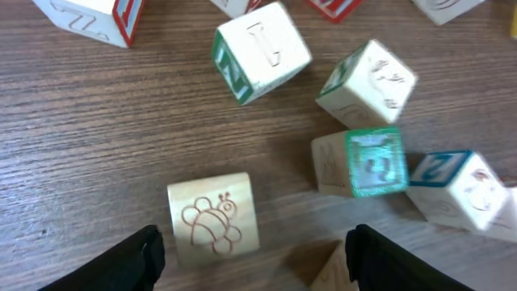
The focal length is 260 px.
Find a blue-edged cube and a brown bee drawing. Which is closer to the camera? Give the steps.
Blue-edged cube: at (452, 182), depth: about 12.9 cm
Brown bee drawing: at (212, 220), depth: about 9.8 cm
Comparison: 9.8 < 12.9
Closer to the camera: brown bee drawing
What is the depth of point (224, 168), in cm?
13.2
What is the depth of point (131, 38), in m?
0.12
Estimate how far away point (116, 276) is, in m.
0.07
